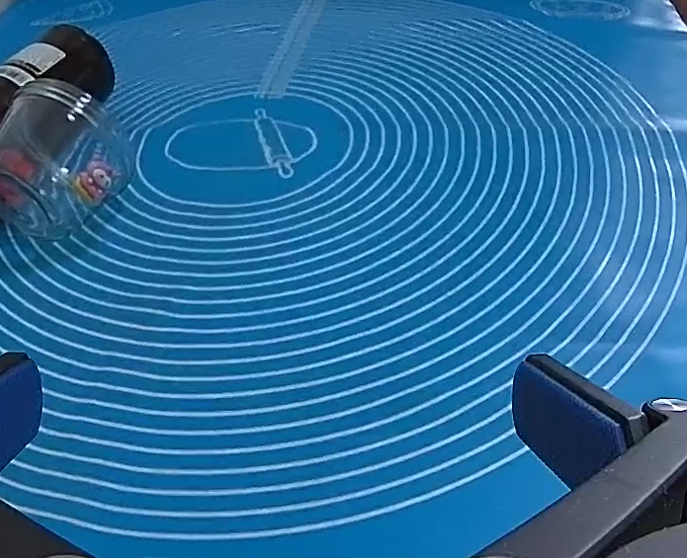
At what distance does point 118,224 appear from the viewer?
1.315 feet

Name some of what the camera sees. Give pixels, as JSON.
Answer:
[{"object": "clear glass cup", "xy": [55, 174]}]

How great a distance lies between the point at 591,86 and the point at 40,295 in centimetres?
38.3

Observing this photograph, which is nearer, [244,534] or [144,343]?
[244,534]

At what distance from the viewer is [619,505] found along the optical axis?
7.3cm

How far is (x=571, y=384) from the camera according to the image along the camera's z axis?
0.121 metres

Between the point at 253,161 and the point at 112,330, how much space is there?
5.93 inches

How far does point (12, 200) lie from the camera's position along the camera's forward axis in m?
0.363

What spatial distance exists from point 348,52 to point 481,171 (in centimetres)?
18.7

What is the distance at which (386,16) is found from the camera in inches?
23.46

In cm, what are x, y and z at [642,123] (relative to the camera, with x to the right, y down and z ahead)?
(19.6, -9.6, 44.8)

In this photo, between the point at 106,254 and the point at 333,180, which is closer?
the point at 106,254

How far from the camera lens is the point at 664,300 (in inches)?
12.95

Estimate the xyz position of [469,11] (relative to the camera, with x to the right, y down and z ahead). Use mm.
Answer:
(110, -226, 598)

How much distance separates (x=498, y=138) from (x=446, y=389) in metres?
0.200

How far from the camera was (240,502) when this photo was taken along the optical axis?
26.6cm

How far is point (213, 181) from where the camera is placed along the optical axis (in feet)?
1.402

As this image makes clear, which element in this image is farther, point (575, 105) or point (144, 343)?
point (575, 105)
